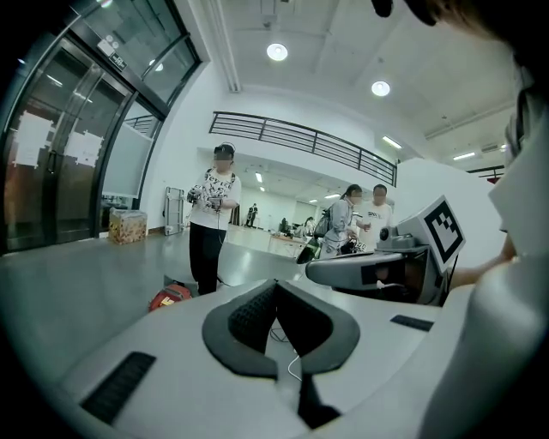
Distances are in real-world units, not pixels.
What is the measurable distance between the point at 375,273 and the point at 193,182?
4.290m

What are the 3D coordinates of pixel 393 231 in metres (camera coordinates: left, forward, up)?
(-0.163, 0.140, -0.021)

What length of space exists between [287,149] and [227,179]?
2538 millimetres

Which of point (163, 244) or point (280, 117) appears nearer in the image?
point (163, 244)

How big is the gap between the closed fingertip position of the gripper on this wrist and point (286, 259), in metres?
3.270

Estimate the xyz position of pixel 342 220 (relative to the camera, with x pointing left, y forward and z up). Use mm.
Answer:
(-743, 1316, -43)

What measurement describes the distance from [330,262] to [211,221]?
1279mm

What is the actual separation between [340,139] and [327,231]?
3404mm

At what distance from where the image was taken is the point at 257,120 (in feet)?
10.670

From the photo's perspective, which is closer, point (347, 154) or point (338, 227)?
point (338, 227)

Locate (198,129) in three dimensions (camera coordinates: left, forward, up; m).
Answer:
(2.053, 2.822, 2.386)

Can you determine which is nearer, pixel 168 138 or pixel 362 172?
pixel 168 138

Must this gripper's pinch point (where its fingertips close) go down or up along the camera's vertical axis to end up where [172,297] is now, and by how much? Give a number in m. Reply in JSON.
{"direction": "down", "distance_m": 0.415}

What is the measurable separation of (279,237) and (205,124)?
387.7cm

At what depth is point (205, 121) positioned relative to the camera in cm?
295.3

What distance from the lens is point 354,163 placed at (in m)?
3.371

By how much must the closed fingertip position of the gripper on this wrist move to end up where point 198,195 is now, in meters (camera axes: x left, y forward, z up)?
(0.666, 0.915, 0.243)

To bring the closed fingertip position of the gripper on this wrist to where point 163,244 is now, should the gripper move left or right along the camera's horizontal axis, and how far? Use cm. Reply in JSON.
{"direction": "left", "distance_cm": 212.3}

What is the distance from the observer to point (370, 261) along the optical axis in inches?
4.40

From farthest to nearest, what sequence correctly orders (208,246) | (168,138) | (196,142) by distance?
(196,142), (168,138), (208,246)

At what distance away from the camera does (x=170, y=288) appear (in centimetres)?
60.4

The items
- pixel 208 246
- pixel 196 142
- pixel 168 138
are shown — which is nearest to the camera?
pixel 208 246

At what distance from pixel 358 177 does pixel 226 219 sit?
3.729 metres

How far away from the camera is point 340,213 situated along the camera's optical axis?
1.335m

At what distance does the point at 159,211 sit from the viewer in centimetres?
234.5

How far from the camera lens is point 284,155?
3.223 metres

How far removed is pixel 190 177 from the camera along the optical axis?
126.65 inches
